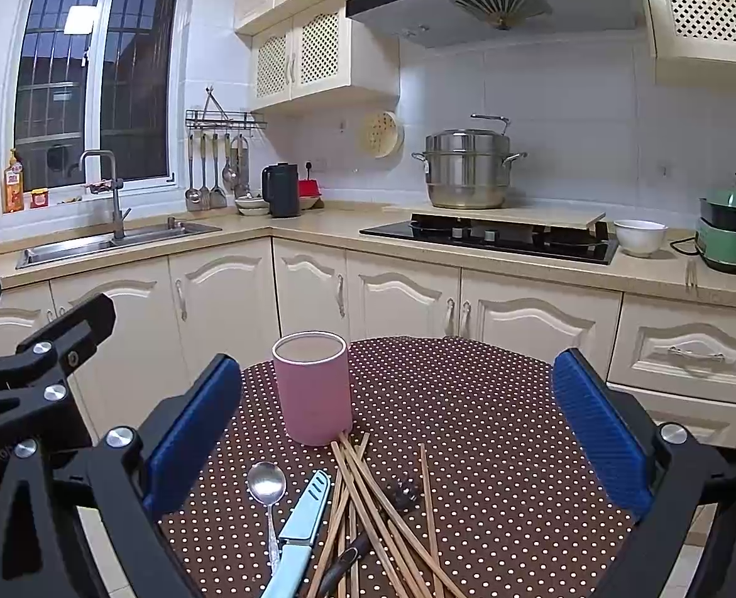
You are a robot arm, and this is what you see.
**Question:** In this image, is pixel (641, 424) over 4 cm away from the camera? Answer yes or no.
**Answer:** yes

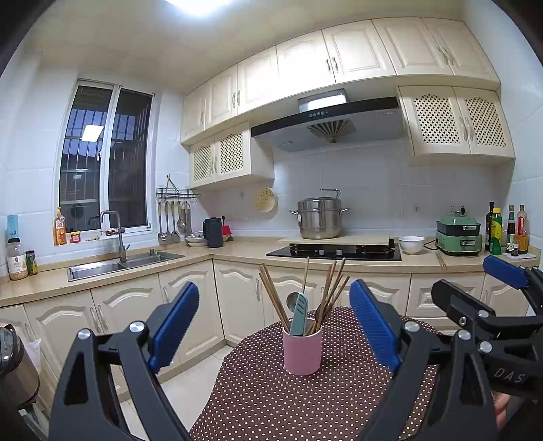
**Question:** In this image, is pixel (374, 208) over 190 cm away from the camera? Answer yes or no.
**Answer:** no

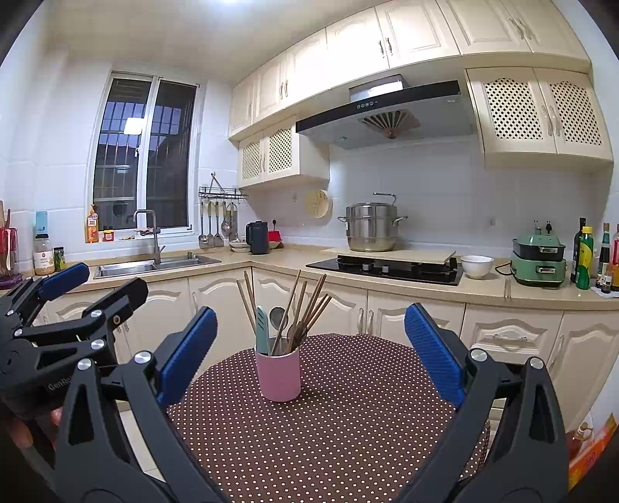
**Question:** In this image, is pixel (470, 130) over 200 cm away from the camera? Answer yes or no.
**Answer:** no

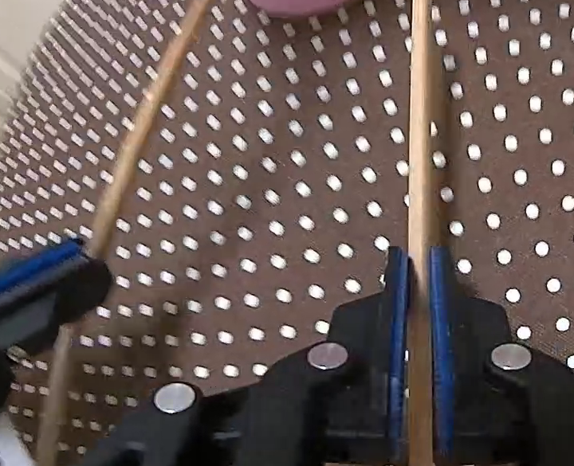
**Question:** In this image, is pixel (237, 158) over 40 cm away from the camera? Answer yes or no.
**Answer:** no

